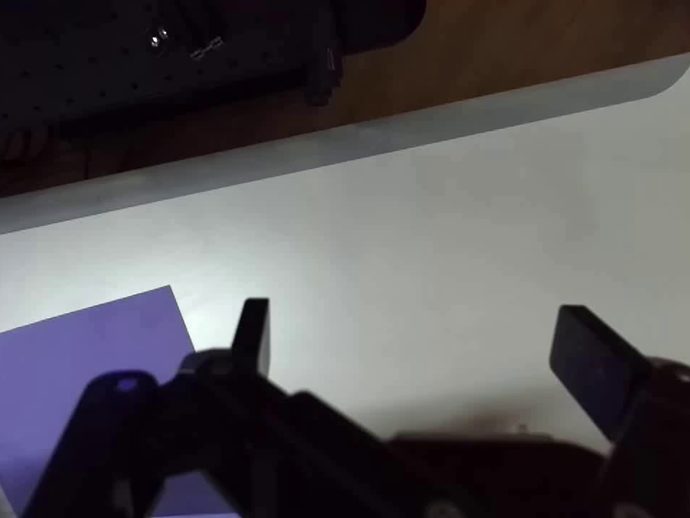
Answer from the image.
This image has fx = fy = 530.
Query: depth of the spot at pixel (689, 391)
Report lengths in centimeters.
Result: 11.5
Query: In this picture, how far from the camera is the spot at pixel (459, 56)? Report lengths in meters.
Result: 1.261
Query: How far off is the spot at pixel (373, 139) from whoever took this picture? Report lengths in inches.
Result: 20.9
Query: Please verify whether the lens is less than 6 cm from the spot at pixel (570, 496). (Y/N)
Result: N.
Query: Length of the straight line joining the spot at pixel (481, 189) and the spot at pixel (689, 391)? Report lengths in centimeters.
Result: 45.2
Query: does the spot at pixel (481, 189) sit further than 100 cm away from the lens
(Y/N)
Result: N.
